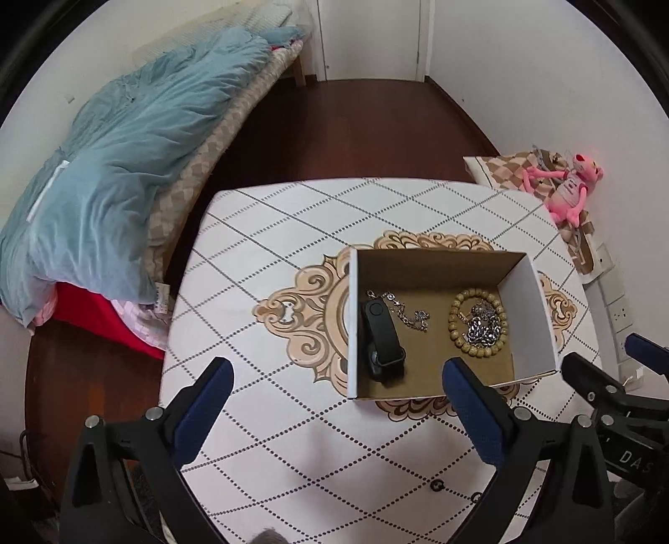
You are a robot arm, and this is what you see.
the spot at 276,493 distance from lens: 175 millimeters
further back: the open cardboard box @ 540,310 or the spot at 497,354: the spot at 497,354
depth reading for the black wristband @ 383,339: 192 millimeters
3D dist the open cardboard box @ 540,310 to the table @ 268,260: 294 millimeters
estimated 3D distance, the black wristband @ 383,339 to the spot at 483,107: 1470 millimeters
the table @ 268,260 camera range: 295 millimeters
